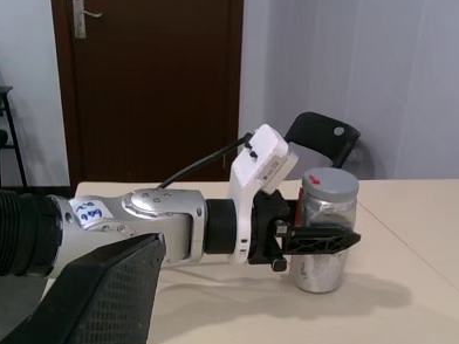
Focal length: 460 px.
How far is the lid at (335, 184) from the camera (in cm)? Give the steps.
True size ≈ 5.2 cm
Edge pixels: (302, 184), (358, 184)
Size in pixels = 358 - 302 = 56 px
Depth = focal length * true size / size in pixels = 460 * 5.2 / 56 = 42.7 cm
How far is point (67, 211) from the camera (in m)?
0.323
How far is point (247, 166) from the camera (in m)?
0.371
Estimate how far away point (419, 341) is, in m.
0.411
